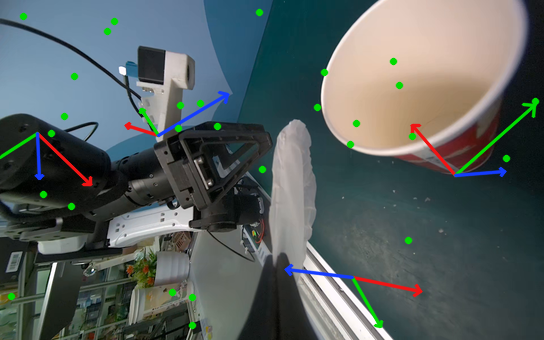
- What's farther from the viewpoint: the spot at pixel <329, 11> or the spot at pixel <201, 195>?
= spot at pixel <329, 11>
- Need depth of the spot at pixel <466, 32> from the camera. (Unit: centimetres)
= 9.2
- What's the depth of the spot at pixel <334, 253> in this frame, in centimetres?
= 29.6
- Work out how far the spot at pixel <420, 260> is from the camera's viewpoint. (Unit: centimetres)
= 21.4
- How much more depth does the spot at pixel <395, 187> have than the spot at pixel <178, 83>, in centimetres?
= 5.2
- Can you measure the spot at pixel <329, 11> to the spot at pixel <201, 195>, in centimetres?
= 41.3
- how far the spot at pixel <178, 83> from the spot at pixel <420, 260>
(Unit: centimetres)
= 31.7
